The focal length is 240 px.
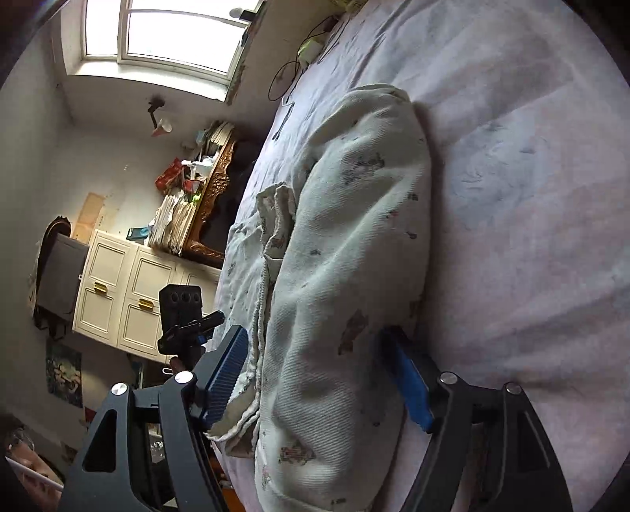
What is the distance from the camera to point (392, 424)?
87mm

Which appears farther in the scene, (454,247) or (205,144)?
(205,144)

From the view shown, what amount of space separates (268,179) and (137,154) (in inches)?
68.38

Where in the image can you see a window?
[165,31]

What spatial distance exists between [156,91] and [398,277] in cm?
183.1

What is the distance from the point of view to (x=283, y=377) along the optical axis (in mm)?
93

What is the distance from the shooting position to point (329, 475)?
70 mm

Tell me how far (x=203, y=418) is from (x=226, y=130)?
1676mm

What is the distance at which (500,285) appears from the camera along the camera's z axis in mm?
68

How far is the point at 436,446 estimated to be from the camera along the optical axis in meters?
0.044

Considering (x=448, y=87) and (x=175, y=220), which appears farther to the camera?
(x=175, y=220)

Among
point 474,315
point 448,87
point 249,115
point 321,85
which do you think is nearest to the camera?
point 474,315

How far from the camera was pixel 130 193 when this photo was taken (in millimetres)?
1408

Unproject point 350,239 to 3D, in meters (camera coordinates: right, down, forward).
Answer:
(0.015, -0.011, 0.101)

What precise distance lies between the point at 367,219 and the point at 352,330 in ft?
0.151

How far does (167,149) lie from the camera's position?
5.046ft

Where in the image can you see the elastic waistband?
(259, 315)

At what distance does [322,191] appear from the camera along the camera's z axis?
12.0cm

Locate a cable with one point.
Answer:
(291,75)

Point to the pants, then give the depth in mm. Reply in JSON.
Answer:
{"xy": [354, 236], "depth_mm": 100}

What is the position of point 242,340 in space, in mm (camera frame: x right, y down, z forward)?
(-36, 37, 114)
